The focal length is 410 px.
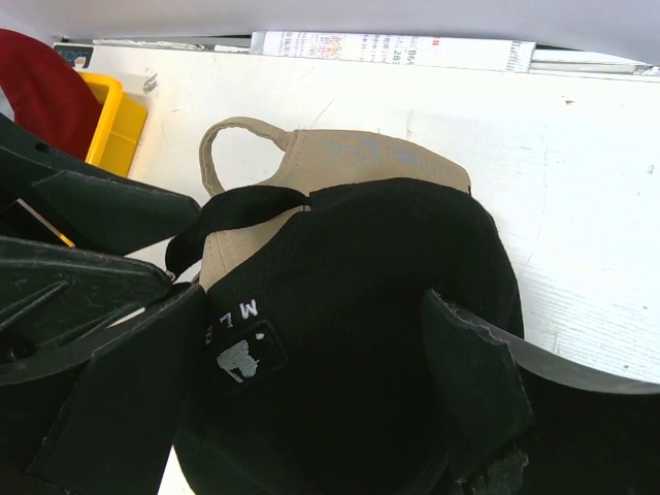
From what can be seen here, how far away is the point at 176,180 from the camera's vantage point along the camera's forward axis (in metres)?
0.507

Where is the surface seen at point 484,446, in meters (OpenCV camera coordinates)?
(0.034, 0.043, 0.089)

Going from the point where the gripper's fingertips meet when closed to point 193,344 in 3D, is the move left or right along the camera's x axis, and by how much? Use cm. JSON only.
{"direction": "left", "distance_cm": 3.9}

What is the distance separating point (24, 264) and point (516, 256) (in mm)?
325

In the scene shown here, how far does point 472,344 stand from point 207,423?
9.8cm

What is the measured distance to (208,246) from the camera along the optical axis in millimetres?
151

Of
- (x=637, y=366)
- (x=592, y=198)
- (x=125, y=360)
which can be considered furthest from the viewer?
(x=592, y=198)

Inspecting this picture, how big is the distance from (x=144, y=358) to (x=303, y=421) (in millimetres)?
63

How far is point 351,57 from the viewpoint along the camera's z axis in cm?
43.4

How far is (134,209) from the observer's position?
194mm

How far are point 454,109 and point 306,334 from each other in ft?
1.014

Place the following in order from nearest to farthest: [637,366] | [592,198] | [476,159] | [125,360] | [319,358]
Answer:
1. [125,360]
2. [319,358]
3. [637,366]
4. [592,198]
5. [476,159]

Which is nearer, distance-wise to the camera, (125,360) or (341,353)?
(125,360)

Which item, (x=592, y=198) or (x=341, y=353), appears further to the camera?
(x=592, y=198)

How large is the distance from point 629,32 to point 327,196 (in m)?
0.320

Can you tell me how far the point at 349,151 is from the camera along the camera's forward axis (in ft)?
0.622

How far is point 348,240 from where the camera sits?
14.0 centimetres

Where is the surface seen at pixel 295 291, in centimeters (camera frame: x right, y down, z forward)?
(-1.2, 1.2, 13.5)

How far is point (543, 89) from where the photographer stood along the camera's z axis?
0.340 m

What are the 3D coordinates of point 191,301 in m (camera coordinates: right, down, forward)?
(-0.046, 0.016, 0.133)

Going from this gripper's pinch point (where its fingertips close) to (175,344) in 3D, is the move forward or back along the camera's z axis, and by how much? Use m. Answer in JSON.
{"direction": "back", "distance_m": 0.030}

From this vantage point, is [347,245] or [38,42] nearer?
[347,245]

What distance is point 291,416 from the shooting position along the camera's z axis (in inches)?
5.47

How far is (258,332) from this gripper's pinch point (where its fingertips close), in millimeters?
25

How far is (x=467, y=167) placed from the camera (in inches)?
14.11

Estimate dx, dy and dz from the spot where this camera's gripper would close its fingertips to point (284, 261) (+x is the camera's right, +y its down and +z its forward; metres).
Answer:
(-0.009, -0.014, -0.013)

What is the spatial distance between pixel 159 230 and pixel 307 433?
4.89 inches
